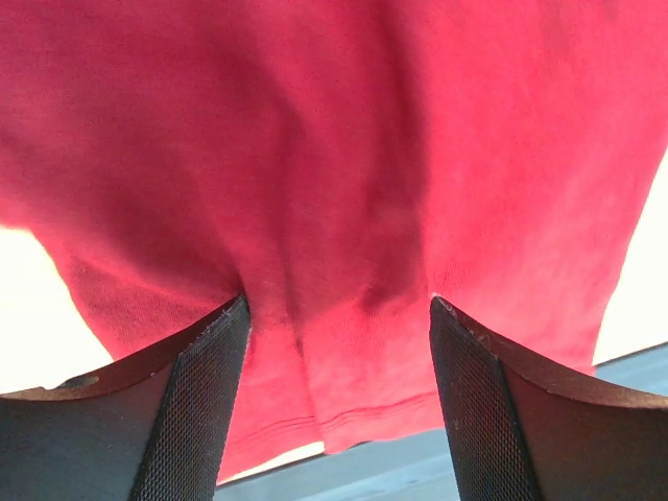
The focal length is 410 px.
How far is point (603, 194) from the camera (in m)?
0.148
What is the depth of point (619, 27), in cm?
11.3
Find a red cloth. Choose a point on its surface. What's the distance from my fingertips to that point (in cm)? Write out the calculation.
Where the fingertips would meet: pixel (337, 309), depth: about 14.9 cm
Red cloth: pixel (339, 161), depth: about 12.3 cm
Ahead = object depth - fingertip depth = 12.3 - 14.9 = -2.6 cm
Right of the fingertips: about 0.1 cm
Down from the fingertips: about -4.8 cm
Straight-line distance = sqrt(ahead^2 + right^2 + down^2) = sqrt((-2.6)^2 + 0.1^2 + (-4.8)^2) = 5.5 cm
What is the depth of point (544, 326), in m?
0.189
